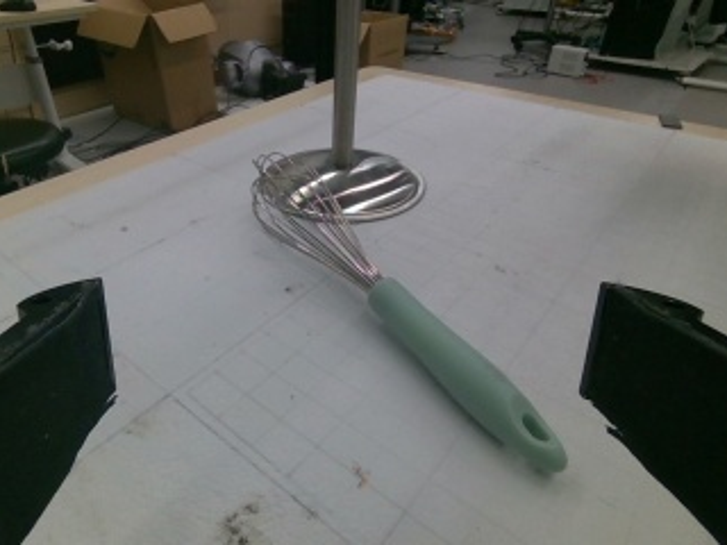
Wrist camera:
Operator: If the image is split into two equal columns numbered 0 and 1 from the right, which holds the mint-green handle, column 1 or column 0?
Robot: Column 0.
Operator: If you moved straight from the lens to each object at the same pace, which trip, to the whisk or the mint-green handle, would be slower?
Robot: The whisk.
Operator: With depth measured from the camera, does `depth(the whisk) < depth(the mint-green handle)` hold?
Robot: No.
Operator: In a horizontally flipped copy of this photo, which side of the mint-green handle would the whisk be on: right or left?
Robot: Right.
